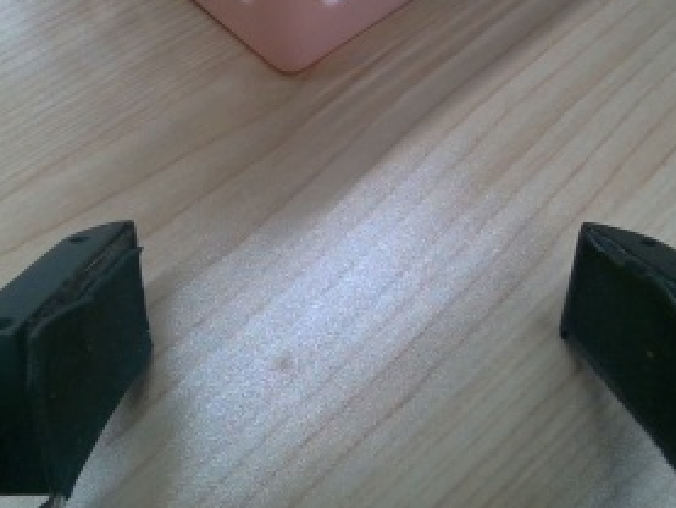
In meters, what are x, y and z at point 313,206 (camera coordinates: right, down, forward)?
(-0.005, -0.010, 0.117)

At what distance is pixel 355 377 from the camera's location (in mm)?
101

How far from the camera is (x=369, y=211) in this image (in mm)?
117

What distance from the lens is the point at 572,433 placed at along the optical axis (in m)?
0.10

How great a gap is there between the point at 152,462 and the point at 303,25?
99 millimetres

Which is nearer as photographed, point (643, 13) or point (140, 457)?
point (140, 457)

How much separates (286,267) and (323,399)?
2.8 cm

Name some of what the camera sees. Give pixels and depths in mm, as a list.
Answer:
- basket [298,6]: 119 mm

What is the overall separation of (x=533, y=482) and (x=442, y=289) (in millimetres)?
39

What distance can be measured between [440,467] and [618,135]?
0.289 ft

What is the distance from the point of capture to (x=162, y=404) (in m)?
0.10

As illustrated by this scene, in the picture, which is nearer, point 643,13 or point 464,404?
point 464,404

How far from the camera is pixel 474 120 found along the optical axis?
127mm

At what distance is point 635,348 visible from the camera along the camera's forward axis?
7.8 cm

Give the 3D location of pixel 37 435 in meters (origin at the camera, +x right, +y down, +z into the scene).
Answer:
(-0.035, 0.021, 0.059)

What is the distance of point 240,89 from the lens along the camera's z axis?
0.433 feet

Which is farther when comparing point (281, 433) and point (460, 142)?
point (460, 142)

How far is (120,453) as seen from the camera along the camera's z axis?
0.09 metres
